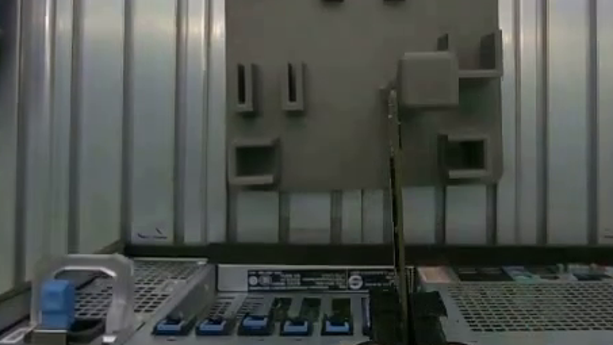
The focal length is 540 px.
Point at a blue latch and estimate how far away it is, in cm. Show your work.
Pixel: (57, 292)
Edges: (56, 329), (58, 281)
Size in the image = sqrt((58 - 56)^2 + (329 - 281)^2) = 48 px
True size ≈ 2.2 cm
Distance from the camera = focal length * true size / size in the image = 540 * 2.2 / 48 = 24.8 cm
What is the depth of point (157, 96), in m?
0.406
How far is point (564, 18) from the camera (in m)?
0.420
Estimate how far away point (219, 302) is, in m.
0.357
